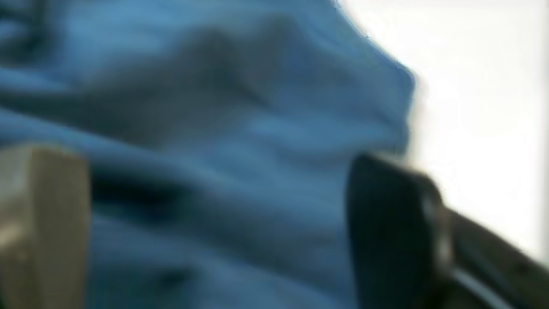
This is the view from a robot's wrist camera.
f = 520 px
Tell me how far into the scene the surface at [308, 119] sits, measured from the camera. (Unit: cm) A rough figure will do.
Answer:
Around 22 cm.
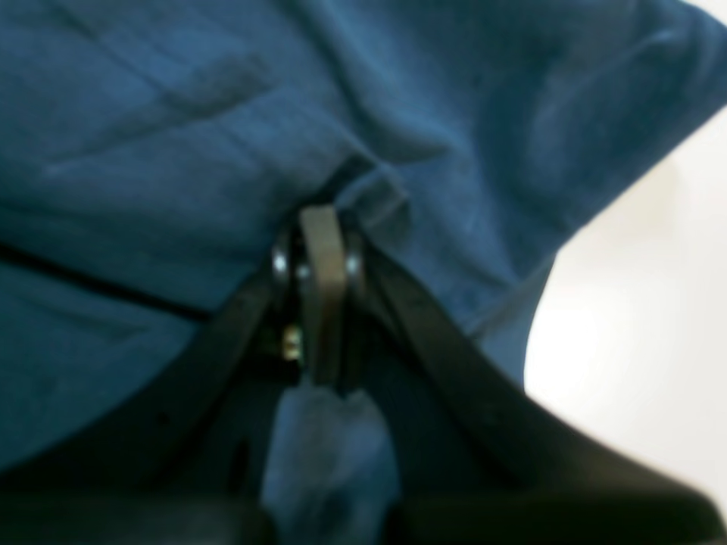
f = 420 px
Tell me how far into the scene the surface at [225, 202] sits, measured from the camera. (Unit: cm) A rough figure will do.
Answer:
Around 10 cm.
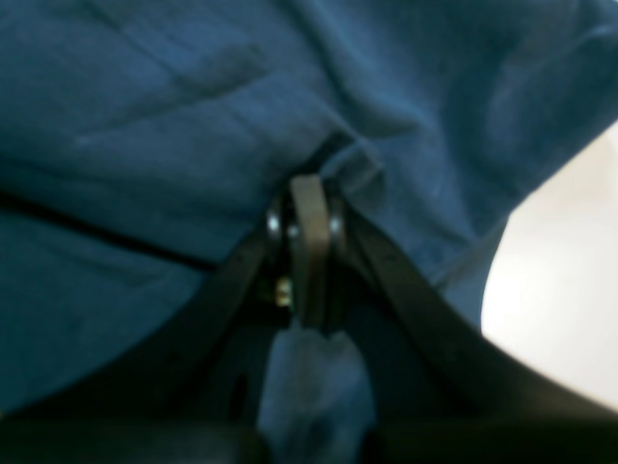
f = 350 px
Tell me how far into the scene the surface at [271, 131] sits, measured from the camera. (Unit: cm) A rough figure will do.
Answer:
Around 11 cm.
